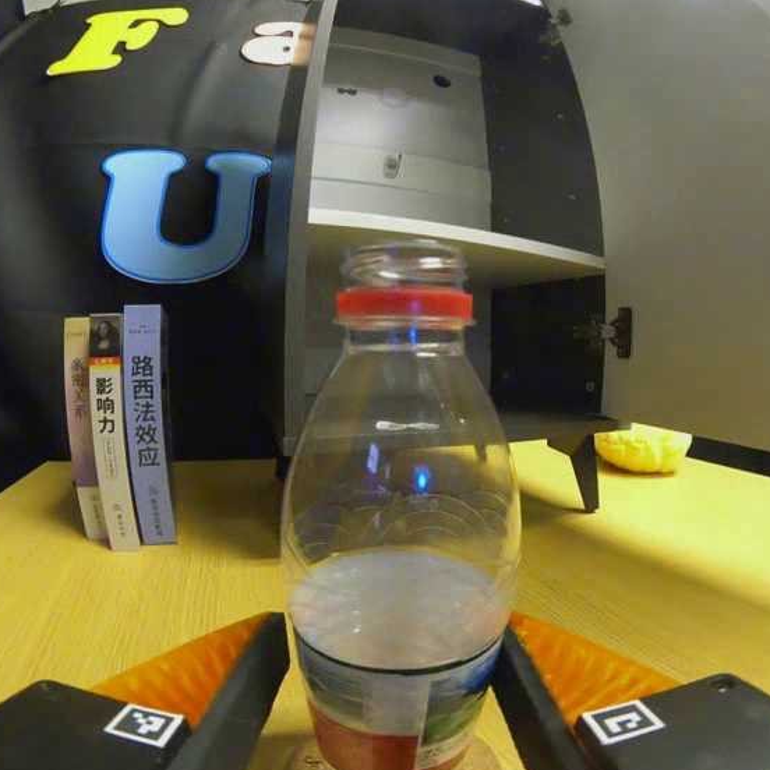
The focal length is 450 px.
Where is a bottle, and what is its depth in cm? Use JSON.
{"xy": [399, 534], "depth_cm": 9.4}
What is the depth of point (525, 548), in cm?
41.3
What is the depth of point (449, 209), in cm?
67.4
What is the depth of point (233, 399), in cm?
74.9
